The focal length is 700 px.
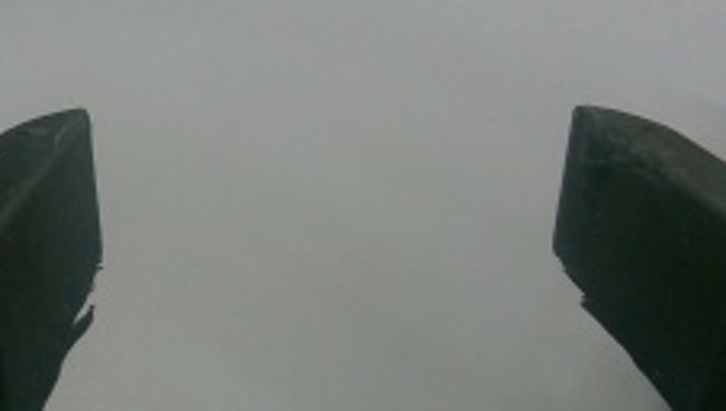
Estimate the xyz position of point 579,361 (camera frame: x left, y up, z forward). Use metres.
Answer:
(-0.064, -0.046, 0.221)

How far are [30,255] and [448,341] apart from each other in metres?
0.165

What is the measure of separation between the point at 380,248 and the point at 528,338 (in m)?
0.055

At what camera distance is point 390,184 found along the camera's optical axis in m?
0.262

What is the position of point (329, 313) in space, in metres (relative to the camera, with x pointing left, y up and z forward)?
(0.012, -0.034, 0.228)

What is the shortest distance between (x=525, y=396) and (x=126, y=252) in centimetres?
13.8

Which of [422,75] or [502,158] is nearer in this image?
[502,158]

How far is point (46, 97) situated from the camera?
0.287m

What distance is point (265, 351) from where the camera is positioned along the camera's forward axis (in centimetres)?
21.9

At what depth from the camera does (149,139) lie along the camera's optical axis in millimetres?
274

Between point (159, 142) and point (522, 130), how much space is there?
143 mm

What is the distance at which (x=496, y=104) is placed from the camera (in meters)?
0.287

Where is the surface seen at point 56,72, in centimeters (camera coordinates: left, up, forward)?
(13.8, 6.0, 29.8)

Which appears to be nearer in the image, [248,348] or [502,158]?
[248,348]

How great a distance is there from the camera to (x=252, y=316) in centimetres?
22.7

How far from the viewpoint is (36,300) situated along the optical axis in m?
0.077

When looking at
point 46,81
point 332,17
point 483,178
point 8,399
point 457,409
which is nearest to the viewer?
point 8,399

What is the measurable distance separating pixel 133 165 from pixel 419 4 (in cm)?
15.3

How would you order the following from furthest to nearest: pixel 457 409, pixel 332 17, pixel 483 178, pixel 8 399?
pixel 332 17 > pixel 483 178 > pixel 457 409 > pixel 8 399

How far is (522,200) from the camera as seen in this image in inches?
10.16

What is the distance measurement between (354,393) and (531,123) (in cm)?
13.1

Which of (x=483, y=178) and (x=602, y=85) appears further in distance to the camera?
(x=602, y=85)

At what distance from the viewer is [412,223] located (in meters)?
0.251
